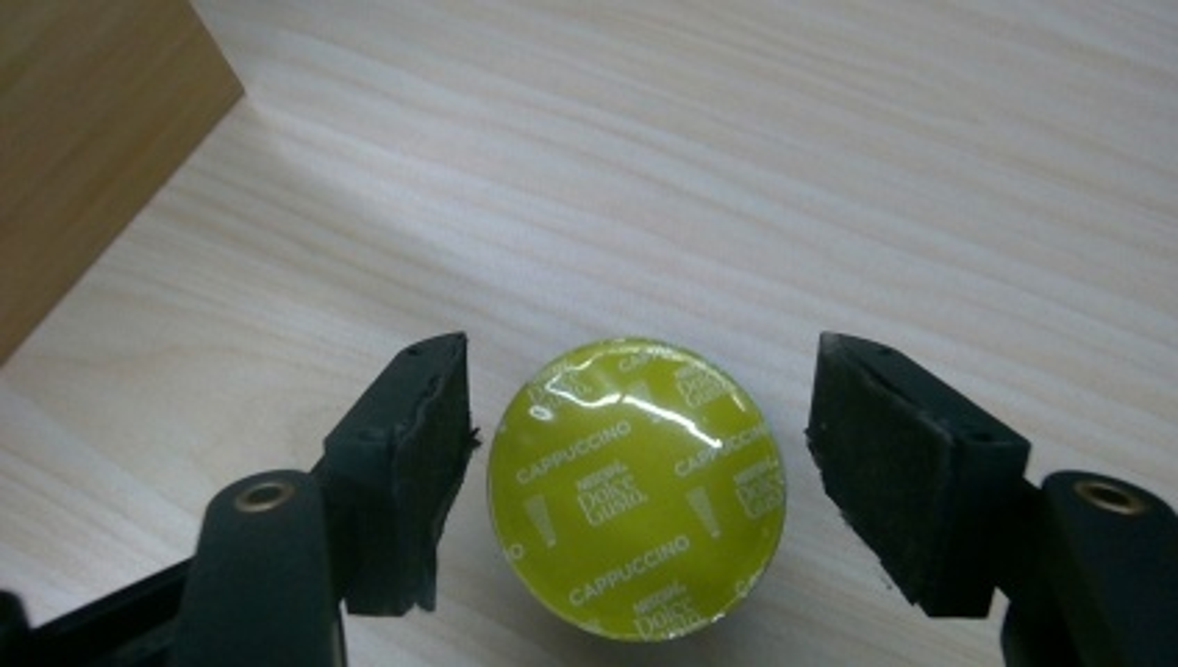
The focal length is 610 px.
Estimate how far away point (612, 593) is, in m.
0.099
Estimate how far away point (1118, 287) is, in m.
0.169
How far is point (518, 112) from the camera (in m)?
0.185
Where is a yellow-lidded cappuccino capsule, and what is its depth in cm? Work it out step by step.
Position in the image: (634, 484)
Opposite edges: (533, 591), (737, 387)
Span in pixels = √((737 − 533)² + (591 − 387)²) = 288 px
Real span ≈ 5.1 cm
Distance from the camera = focal length × real span ÷ span in pixels = 610 × 5.1 ÷ 288 = 10.8 cm
